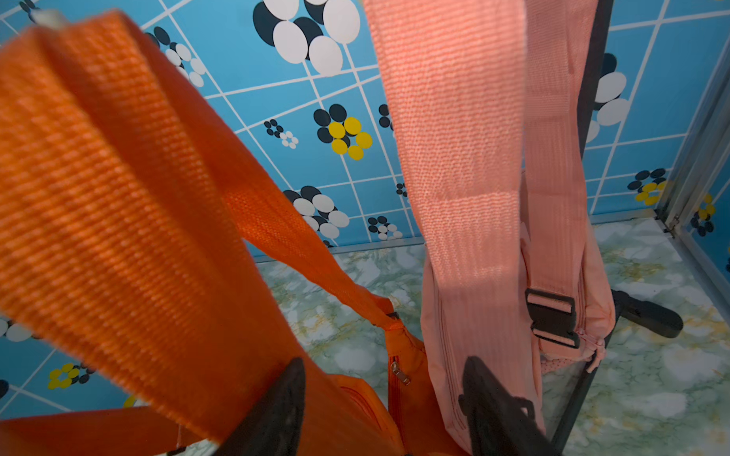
Input: Roughly how far is the spot at pixel (620,339) from the spot at pixel (83,86) in the actual scene? Round it. Tell me briefly.
Output: My estimate is 57 cm.
Input: is the camera less than 4 cm away from the spot at pixel (83,86)
Answer yes or no.
Output: no
Input: Of the two, the spot at pixel (471,27) and the spot at pixel (620,339), which is closest to the camera? Tell me briefly.
Output: It's the spot at pixel (471,27).
Input: distance from camera to the spot at pixel (599,305)? Round it. Tell me briefly.
Output: Roughly 29 cm.
Input: Could you check which is nearer to the camera, the spot at pixel (288,407) or the spot at pixel (357,78)? Tell me briefly.
Output: The spot at pixel (288,407) is closer to the camera.
Input: Straight-line distance, the spot at pixel (288,407) to the spot at pixel (599,305)? Round it. Tell me briefly.
Output: Just about 36 cm.
